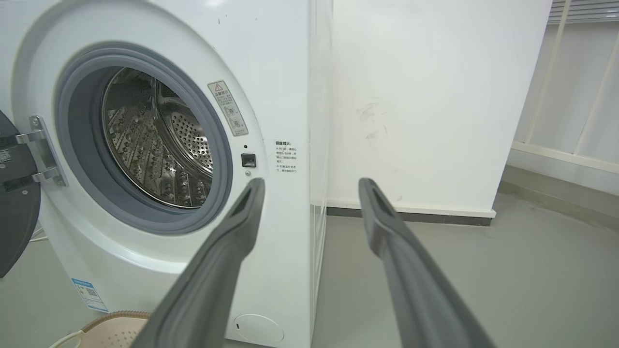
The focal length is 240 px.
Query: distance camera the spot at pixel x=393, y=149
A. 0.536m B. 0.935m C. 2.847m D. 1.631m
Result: B.
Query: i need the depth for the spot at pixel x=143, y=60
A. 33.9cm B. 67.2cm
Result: A.
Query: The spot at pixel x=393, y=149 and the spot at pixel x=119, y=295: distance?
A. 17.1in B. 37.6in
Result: B.
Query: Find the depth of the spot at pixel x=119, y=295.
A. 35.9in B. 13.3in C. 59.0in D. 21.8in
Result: D.
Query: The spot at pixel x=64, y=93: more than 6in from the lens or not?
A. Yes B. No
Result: A.
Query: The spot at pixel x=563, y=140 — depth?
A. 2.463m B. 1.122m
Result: B.
